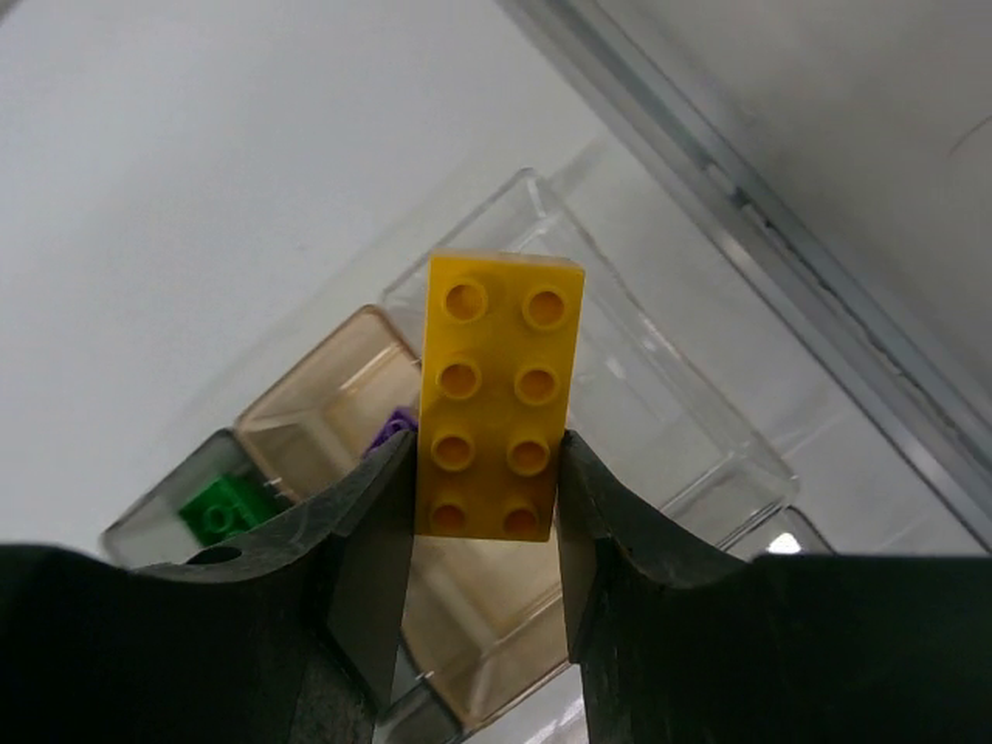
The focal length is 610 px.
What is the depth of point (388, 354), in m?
0.304
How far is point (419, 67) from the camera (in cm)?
30.1
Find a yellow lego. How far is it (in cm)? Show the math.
Location: (501, 332)
Edge pixels: (486, 538), (508, 254)
Span in the image = sqrt((508 - 486)**2 + (538 - 254)**2) = 285 px
True span ~ 6.2 cm
Depth = focal length * true span / span in the image = 610 * 6.2 / 285 = 13.3 cm
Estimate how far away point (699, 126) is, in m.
0.315
